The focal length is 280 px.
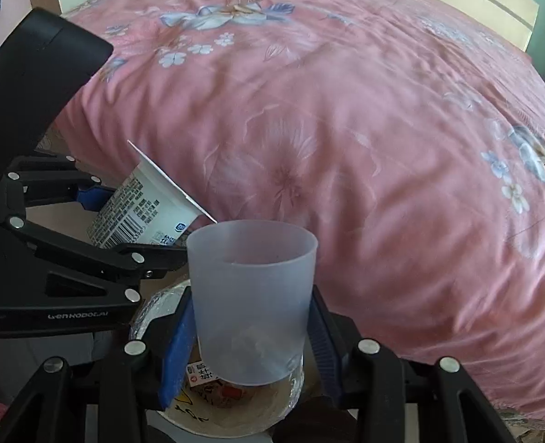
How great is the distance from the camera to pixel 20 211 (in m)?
0.08

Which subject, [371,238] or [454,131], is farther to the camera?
[454,131]

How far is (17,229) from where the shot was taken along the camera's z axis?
7.6cm

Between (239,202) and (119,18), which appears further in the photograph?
(119,18)

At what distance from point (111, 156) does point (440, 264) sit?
0.37m

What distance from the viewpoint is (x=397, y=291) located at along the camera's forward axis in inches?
8.72

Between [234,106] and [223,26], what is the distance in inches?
8.11

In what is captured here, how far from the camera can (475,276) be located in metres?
0.19

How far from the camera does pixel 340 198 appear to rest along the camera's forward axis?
22.3 cm

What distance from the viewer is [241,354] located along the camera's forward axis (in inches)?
3.72

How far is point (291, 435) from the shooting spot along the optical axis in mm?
357

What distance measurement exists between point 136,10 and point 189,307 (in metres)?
0.66

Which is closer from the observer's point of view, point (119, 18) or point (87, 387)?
point (87, 387)

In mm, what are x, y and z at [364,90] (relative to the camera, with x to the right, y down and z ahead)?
(101, -140, 270)

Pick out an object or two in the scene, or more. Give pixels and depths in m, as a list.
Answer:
- frosted translucent cup [252,302]: 0.087 m

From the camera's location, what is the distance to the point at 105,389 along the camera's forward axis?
53mm

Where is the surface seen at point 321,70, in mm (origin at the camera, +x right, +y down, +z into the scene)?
(58, -168, 282)

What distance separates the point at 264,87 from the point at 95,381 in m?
0.26
